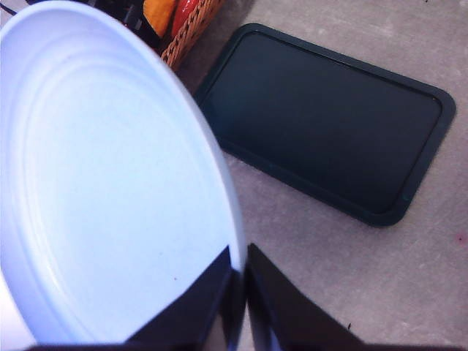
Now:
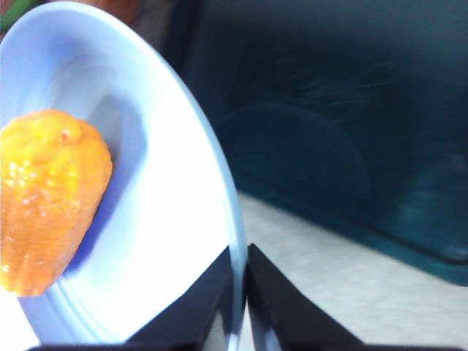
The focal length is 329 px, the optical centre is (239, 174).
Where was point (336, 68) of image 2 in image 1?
[323, 105]
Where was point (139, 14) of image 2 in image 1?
[198, 44]
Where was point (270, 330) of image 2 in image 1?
on the gripper
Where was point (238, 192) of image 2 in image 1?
[246, 165]
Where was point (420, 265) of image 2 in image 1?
[354, 217]
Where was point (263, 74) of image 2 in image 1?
[279, 99]
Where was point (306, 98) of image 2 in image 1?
[304, 117]
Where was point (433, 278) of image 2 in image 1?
[360, 226]
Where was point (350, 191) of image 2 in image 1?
[321, 172]
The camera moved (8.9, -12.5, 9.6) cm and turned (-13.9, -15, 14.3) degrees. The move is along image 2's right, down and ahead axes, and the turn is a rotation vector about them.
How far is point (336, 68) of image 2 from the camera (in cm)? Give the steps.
In image 1: (323, 105)
Lens distortion: small
Without the rotation = (323, 105) rotated by (13.9, 15, -14.3) degrees = (401, -33)
Disparity in y = -33 - 68 = -101 px
Pixels from centre = -33 - 174 = -207 px
Depth = (focal length · move down - pixels from centre · move ahead) / disparity = (329 · (-12.5) - (-207) · 9.6) / (-101) = (-4112.5 - (-1987.2)) / (-101) = -2125.3 / (-101) = 21.0 cm
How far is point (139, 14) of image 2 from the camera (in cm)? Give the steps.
In image 1: (198, 44)
Lens distortion: small
Without the rotation = (198, 44) rotated by (13.9, 15, -14.3) degrees = (239, -52)
Disparity in x = 239 - 139 = 100 px
Pixels from centre = 239 - 239 = 0 px
Depth = (focal length · move right - pixels from centre · move ahead) / disparity = (329 · 8.9 - 0 · 9.6) / 100 = (2928.1 - 0) / 100 = 2928.1 / 100 = 29.3 cm
